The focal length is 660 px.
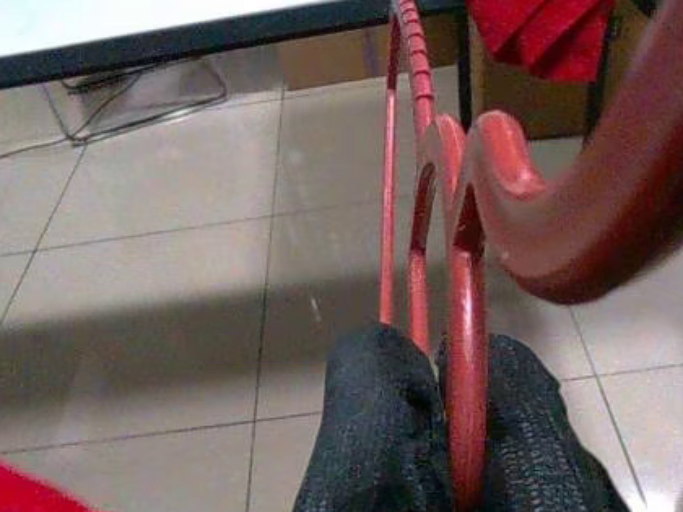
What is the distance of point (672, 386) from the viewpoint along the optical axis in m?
0.972

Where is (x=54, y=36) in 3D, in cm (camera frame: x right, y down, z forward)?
(-18.6, -14.2, 45.3)

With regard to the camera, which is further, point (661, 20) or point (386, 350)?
point (386, 350)

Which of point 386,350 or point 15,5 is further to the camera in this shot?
point 15,5

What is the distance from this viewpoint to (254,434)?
104.2 cm

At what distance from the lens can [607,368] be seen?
101.6cm

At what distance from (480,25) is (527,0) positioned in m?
0.032

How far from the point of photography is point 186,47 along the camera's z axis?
0.437m

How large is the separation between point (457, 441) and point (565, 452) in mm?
11

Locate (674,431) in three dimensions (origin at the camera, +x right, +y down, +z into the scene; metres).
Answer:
(0.486, 0.256, 0.914)

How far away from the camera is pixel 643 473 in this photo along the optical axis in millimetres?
875

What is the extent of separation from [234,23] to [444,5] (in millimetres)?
132

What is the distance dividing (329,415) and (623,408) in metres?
1.008

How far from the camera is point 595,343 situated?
3.473 ft

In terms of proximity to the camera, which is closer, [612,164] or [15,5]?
[612,164]

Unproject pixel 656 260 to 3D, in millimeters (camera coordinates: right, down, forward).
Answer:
(27, 0, 56)

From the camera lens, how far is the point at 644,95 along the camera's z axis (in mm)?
55

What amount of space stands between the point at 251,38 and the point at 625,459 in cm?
78.1

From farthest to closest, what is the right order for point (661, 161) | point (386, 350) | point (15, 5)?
point (15, 5) → point (386, 350) → point (661, 161)

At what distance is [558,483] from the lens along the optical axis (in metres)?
0.059

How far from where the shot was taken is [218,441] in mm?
1044

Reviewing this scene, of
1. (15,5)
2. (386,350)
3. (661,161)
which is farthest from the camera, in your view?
(15,5)

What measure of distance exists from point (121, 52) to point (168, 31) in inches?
1.32
